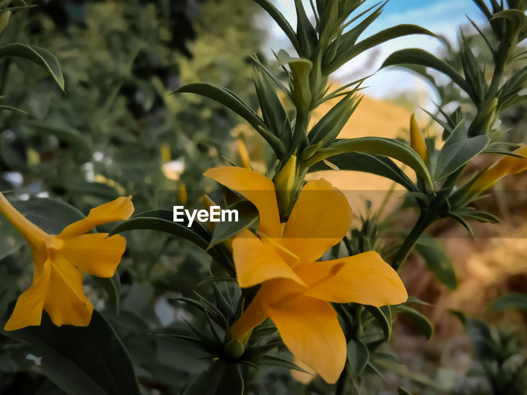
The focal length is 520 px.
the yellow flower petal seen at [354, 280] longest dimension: 0.017 meters
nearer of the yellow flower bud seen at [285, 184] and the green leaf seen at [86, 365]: the yellow flower bud
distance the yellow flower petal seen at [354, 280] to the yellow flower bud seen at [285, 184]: 0.019 meters
